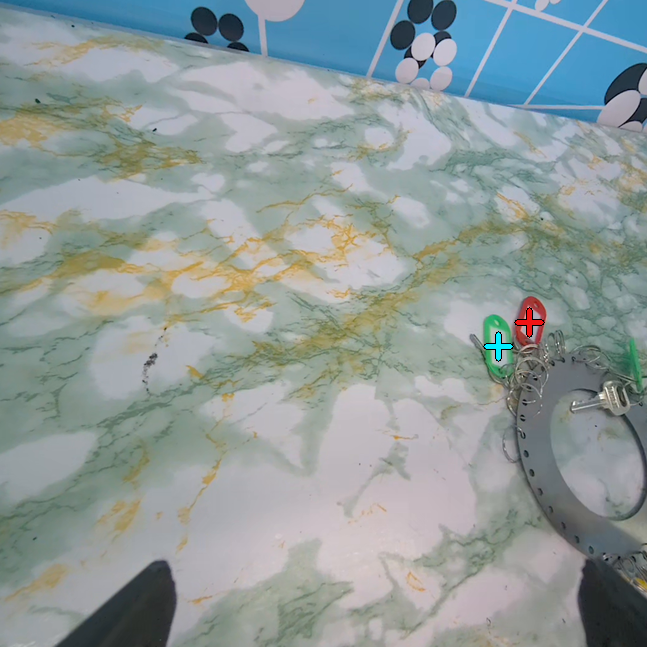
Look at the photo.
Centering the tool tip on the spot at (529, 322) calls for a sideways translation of twelve centimetres to the right.
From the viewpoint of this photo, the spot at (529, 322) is thirty-two centimetres away.
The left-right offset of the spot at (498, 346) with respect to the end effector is nine centimetres to the right.
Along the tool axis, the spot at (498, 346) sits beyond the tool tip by twenty-one centimetres.
